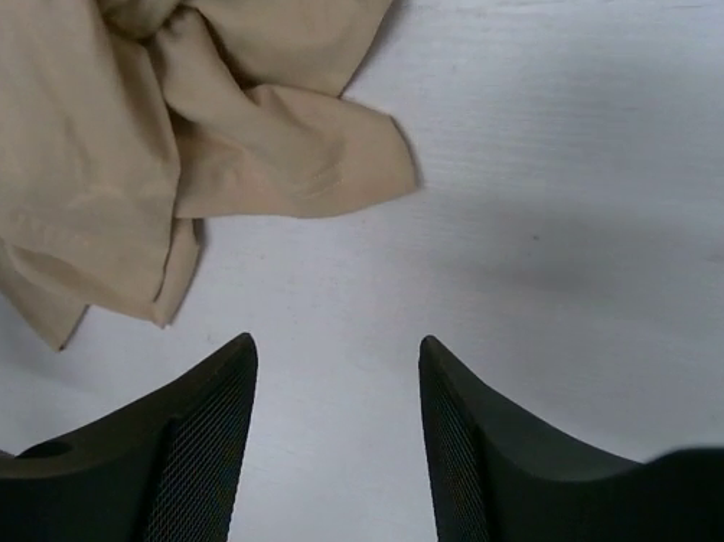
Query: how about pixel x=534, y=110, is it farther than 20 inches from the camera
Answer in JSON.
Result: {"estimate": false}
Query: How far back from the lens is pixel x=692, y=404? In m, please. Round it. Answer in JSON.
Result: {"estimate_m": 0.23}
